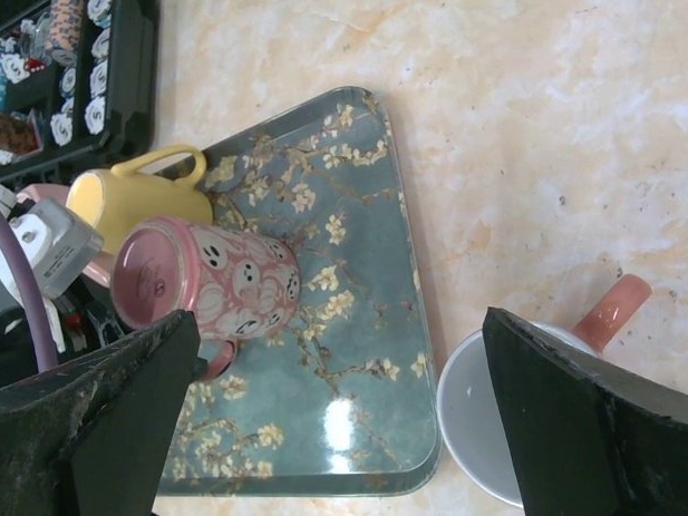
- Suppose two copies of the yellow mug at (117, 197) slid sideways at the same speed in opposite directions. Which way, right or left, is the one that exits the photo last going?
[A] right
[B] left
- A
- Would the handle at (127, 167) survive a crop that discards the left half of the image?
[A] yes
[B] no
- B
